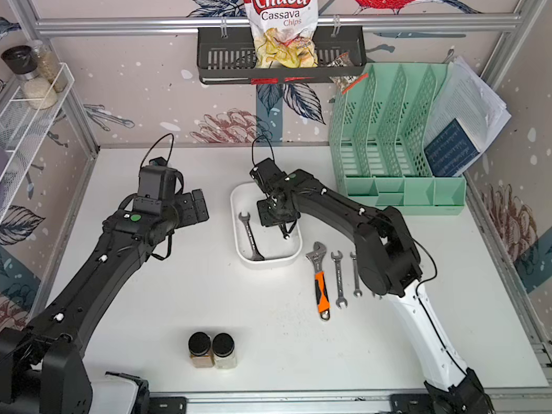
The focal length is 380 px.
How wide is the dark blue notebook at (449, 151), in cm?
12.5
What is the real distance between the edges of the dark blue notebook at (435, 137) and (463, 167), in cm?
11.9
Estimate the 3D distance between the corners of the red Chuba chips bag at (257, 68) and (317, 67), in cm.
14.3
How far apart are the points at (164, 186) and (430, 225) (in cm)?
75.0
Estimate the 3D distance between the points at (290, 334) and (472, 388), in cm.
35.8
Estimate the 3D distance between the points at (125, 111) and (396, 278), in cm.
93.2
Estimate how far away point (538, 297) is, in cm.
92.8
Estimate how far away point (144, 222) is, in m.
0.593
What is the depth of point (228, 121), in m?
1.226
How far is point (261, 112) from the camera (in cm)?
120.9
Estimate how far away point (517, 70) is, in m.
0.994
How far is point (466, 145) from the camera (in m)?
1.005
